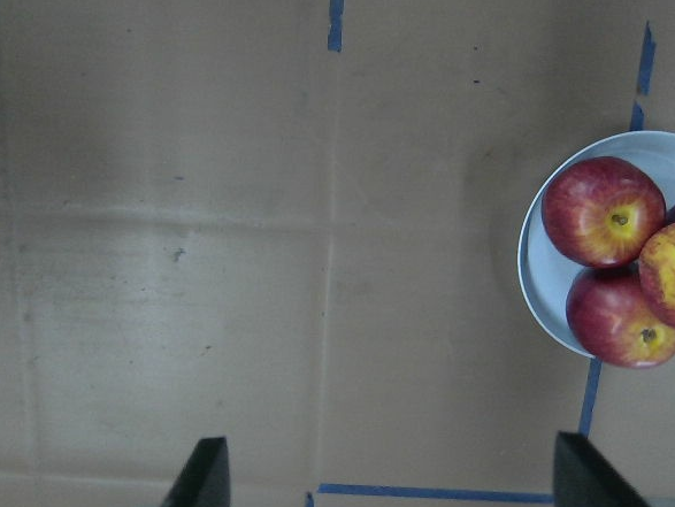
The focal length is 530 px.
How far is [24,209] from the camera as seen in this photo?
42.5cm

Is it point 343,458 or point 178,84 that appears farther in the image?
point 343,458

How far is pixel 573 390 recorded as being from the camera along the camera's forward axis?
456mm

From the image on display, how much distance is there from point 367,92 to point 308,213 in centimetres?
10.3

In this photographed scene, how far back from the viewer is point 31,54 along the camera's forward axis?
1.313ft

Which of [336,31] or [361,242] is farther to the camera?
[361,242]

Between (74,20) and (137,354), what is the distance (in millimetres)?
264

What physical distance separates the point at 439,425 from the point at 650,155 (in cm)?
27.8

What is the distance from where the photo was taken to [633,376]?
1.485ft

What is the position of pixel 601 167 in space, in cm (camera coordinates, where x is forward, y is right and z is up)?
(35.7, 17.8, 5.8)

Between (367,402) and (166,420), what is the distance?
0.175 meters

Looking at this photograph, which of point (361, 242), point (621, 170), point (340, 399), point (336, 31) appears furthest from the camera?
point (340, 399)

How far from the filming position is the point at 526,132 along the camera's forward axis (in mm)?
409

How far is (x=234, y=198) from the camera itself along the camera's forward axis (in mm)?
422

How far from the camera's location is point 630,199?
0.350 meters

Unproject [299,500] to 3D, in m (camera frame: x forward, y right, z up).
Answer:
(0.481, -0.034, -0.223)

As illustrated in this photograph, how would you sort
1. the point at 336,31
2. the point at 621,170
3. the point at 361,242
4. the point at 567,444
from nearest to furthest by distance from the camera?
the point at 567,444, the point at 621,170, the point at 336,31, the point at 361,242

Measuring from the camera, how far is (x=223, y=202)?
1.389 ft

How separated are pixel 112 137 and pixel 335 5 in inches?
7.71

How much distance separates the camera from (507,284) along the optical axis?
0.436m

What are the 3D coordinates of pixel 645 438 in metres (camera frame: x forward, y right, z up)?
(0.465, 0.273, -0.164)

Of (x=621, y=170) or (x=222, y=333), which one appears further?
(x=222, y=333)

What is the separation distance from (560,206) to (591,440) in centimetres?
23.4
